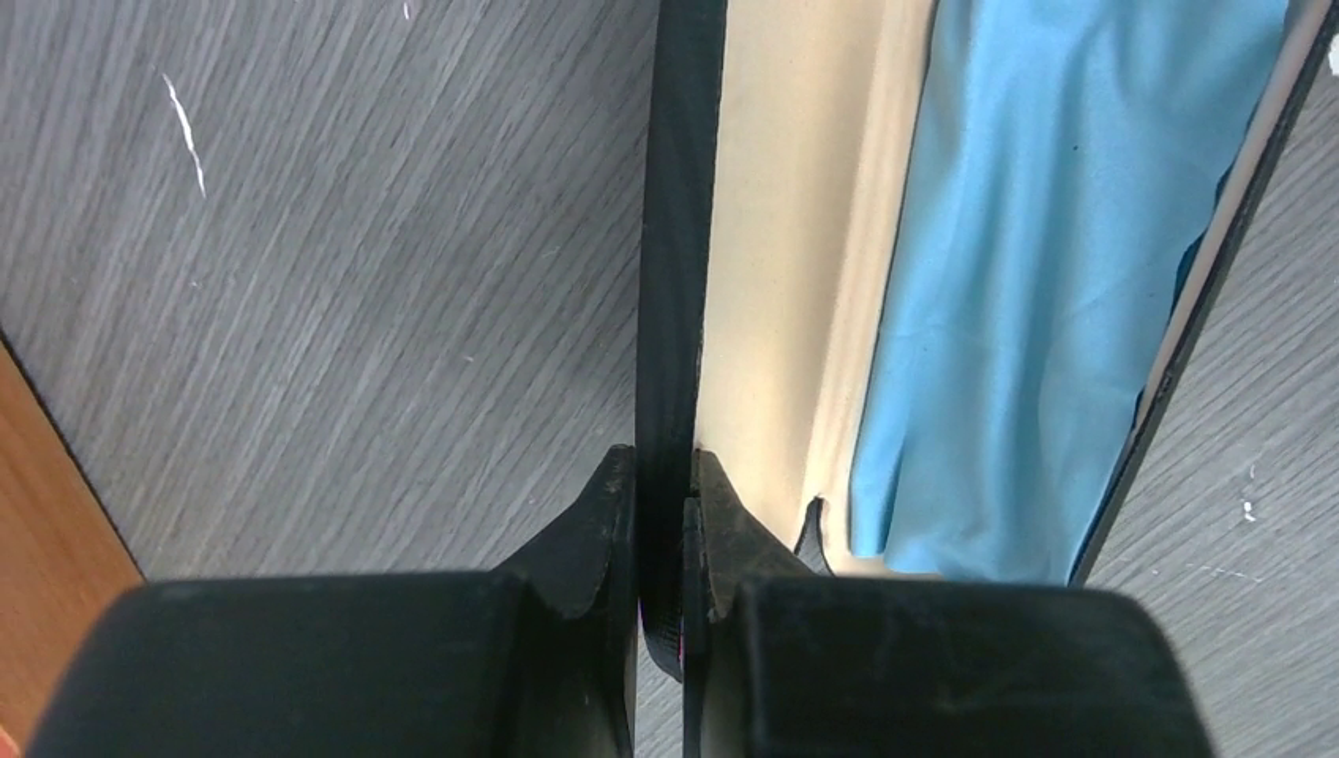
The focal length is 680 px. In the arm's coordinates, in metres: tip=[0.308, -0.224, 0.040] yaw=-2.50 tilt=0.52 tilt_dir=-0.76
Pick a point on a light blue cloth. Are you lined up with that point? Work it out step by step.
Light blue cloth: pixel (1090, 98)
Where the gripper would land: (669, 420)
Offset right in the picture: about 0.085 m
Offset up in the picture: about 0.075 m
Picture right, in the arm's axes = (cos(yaw), sin(yaw)) = (cos(-2.50), sin(-2.50)) = (-0.801, -0.598)
Picture up, in the arm's axes = (-sin(yaw), cos(yaw)) = (0.598, -0.801)
Move = offset right * picture right + offset up * picture up = 0.085 * (-0.801, -0.598) + 0.075 * (0.598, -0.801) = (-0.023, -0.111) m
Target = tip + move = (0.308, -0.224) + (-0.023, -0.111) = (0.285, -0.335) m
Distance to move = sqrt((-0.023)^2 + (-0.111)^2) = 0.113 m
Lined up (within 0.02 m)? 0.113 >= 0.02, so no
